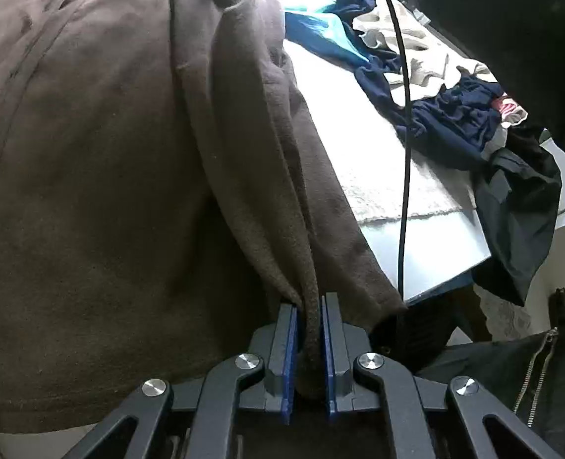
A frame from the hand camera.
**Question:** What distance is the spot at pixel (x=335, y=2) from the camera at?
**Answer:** 344 mm

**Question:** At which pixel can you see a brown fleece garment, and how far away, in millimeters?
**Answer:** (x=84, y=163), 125 mm

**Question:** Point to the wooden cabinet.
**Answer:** no wooden cabinet in this image

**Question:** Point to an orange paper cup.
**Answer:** no orange paper cup in view

